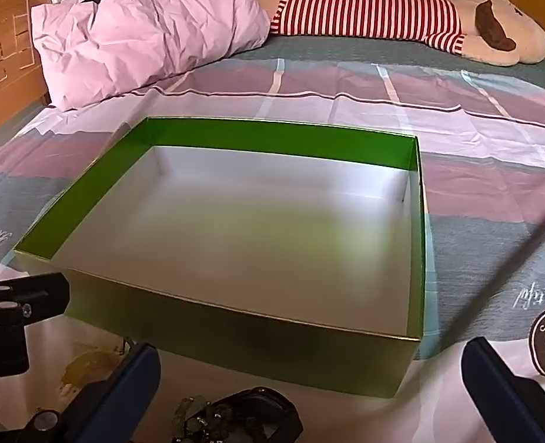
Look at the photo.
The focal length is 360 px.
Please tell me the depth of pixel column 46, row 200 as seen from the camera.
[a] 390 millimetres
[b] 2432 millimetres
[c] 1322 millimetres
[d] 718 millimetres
[a] 390 millimetres
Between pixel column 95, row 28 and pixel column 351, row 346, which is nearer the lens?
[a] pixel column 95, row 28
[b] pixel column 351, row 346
[b] pixel column 351, row 346
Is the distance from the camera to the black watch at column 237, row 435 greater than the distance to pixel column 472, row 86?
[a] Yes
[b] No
[b] No
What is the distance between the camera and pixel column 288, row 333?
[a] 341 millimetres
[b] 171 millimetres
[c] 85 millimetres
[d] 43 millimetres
[b] 171 millimetres
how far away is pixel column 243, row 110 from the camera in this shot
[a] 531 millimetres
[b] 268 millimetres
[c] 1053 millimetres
[a] 531 millimetres
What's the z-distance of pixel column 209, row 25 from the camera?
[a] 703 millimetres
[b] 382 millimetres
[a] 703 millimetres
